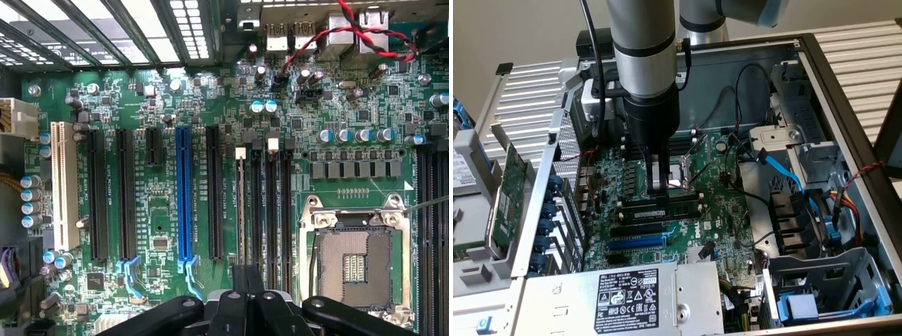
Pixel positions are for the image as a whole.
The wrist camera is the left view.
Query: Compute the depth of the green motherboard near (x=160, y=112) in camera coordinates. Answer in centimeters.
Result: Close to 19.3 cm.
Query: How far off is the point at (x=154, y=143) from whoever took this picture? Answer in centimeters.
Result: The camera is 18.4 cm from the point at (x=154, y=143).
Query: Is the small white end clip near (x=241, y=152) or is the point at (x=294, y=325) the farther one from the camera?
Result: The small white end clip near (x=241, y=152) is farther.
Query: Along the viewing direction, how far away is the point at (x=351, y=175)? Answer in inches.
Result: I'd estimate 7.2 in.
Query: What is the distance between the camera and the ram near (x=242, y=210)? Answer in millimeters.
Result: Somewhere near 190 mm.
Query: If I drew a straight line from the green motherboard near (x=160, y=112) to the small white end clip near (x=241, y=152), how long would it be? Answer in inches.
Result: roughly 2.6 in
